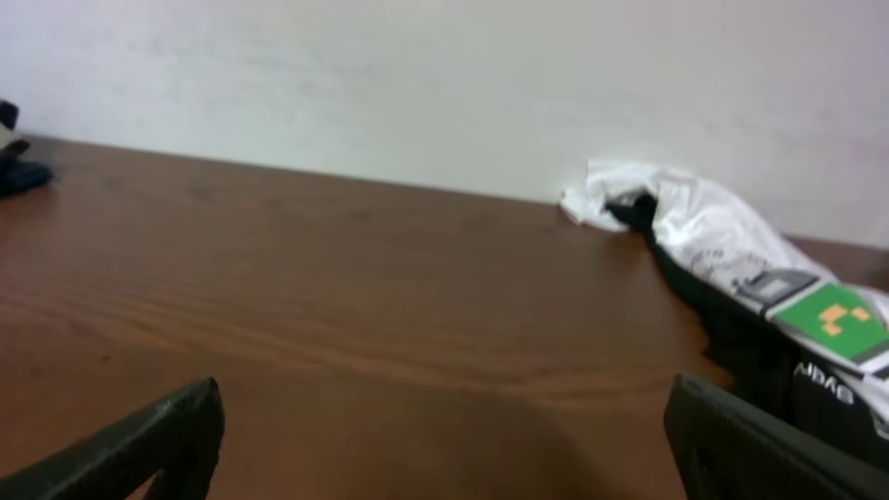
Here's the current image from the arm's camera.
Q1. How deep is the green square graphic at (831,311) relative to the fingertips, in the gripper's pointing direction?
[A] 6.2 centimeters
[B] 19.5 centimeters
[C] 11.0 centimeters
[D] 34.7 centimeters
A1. [B] 19.5 centimeters

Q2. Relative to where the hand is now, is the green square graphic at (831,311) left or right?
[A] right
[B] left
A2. [A] right

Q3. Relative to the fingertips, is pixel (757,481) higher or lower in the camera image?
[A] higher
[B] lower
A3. [B] lower

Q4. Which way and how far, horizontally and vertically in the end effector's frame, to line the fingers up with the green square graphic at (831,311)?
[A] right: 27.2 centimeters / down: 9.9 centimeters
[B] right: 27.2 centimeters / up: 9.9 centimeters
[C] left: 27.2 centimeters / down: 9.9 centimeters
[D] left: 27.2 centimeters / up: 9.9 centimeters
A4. [A] right: 27.2 centimeters / down: 9.9 centimeters

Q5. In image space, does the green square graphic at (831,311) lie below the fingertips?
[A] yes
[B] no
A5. [B] no

